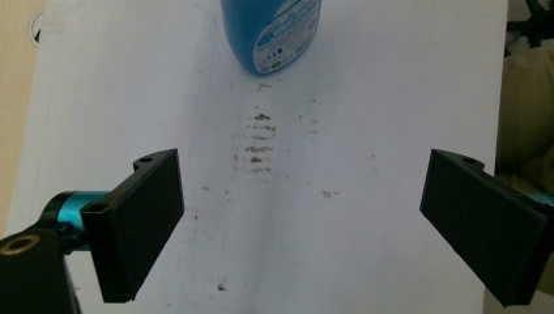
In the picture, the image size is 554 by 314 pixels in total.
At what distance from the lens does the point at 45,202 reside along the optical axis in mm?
303

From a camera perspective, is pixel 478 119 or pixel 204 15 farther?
pixel 204 15

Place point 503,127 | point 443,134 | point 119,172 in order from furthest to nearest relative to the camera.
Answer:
point 503,127
point 119,172
point 443,134

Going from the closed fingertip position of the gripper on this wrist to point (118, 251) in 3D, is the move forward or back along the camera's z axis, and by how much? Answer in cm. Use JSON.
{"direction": "back", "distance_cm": 4.5}

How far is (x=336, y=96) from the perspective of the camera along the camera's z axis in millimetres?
288

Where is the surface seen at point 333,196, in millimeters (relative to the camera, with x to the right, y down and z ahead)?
(58, 40, 281)

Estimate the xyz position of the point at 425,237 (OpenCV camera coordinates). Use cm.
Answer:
(14.5, 7.8, 27.2)

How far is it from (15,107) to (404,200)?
44.6 centimetres

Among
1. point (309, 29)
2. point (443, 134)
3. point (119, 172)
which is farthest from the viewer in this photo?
point (119, 172)

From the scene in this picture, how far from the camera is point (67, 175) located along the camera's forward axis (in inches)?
11.95

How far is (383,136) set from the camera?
28.1 cm

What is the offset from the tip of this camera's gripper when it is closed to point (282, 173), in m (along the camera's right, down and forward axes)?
(-0.003, 0.010, 0.174)

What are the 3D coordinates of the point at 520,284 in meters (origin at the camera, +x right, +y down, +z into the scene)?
(0.059, 0.031, 0.068)

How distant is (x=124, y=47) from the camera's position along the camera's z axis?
30.9 cm

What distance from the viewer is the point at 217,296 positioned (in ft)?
0.932

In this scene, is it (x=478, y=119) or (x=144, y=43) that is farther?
(x=144, y=43)

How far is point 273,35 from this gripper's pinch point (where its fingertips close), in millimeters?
154

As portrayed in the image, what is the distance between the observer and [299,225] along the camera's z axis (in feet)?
0.925

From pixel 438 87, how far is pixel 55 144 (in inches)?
16.06

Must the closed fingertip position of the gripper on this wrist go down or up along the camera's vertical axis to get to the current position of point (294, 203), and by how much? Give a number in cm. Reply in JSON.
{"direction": "down", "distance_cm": 4.0}

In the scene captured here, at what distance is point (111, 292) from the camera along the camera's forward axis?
7.1 cm

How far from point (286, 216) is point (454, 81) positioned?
8.43 inches

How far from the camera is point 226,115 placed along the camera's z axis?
0.968 ft

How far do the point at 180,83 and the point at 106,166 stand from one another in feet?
0.394

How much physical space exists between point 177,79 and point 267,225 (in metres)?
0.181

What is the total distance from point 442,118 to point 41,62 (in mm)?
435

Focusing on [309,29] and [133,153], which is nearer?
[309,29]
